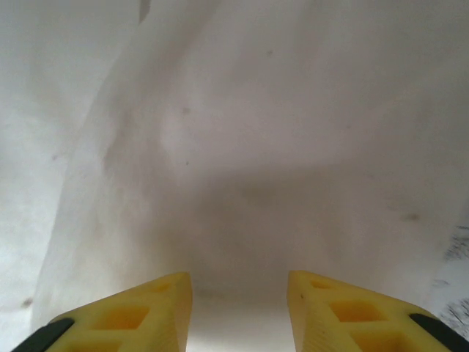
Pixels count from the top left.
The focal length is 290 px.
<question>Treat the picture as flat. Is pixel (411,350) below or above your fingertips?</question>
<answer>below</answer>
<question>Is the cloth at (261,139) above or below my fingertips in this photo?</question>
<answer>above</answer>
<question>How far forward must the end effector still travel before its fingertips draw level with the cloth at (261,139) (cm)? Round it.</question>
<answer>3 cm</answer>
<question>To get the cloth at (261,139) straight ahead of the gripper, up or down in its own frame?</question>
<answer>up</answer>
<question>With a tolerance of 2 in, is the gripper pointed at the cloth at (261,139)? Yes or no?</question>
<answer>yes</answer>
